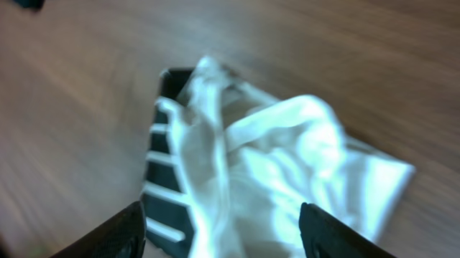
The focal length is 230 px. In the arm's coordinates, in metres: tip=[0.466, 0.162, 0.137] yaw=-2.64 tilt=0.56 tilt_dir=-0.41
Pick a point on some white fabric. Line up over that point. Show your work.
White fabric: pixel (266, 156)
Spot straight below the gripper: (274, 170)
Error right in the image: about -0.007 m
Error up in the image: about 0.011 m
Image right, in the arm's axes = (cos(yaw), sin(yaw)) = (cos(-2.64), sin(-2.64)) = (-0.877, -0.481)
Image up, in the arm's axes = (-sin(yaw), cos(yaw)) = (0.481, -0.877)
Move = error right * image right + error up * image up = -0.007 * (-0.877, -0.481) + 0.011 * (0.481, -0.877) = (0.011, -0.006) m
Target = tip + move = (0.466, 0.162) + (0.011, -0.006) = (0.477, 0.156) m
Length of the move = sqrt(0.011^2 + (-0.006)^2) = 0.013 m
Lined up to begin with (within 0.02 m)? 0.013 < 0.02, so yes
